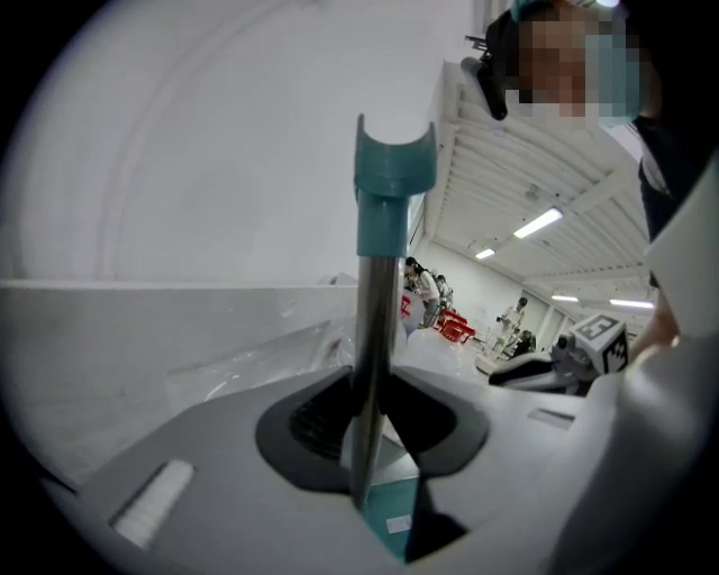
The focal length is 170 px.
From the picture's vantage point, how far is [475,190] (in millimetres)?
2423

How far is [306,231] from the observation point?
1.787 feet

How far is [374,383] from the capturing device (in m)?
0.09

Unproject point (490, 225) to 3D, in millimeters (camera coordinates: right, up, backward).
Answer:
(2878, 1363, -3175)

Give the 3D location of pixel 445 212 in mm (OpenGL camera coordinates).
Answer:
(2077, 1829, -3821)

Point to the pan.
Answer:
(389, 523)

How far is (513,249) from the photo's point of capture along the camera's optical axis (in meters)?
3.41

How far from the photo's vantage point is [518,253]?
3415 millimetres

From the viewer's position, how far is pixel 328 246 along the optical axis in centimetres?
70.2

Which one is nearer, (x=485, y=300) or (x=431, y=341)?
(x=431, y=341)

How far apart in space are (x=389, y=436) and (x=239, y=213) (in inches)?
34.98

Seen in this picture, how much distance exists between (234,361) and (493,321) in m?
6.86

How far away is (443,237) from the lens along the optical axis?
18.366ft

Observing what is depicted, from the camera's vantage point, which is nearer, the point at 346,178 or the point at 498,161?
the point at 346,178

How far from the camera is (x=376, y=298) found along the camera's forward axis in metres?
0.08

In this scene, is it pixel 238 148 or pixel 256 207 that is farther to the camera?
pixel 256 207

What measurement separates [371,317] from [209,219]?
0.40 metres

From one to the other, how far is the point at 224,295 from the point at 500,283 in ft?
22.66
